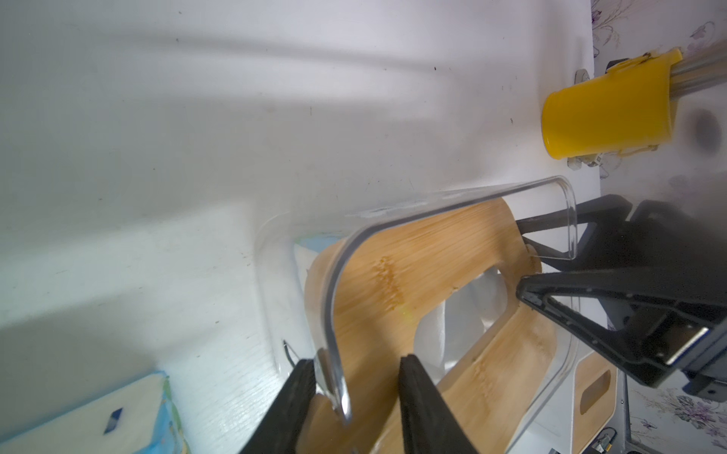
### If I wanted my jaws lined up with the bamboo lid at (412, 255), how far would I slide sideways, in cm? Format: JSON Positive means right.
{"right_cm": 2.4}

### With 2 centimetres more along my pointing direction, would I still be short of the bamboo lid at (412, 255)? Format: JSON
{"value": true}

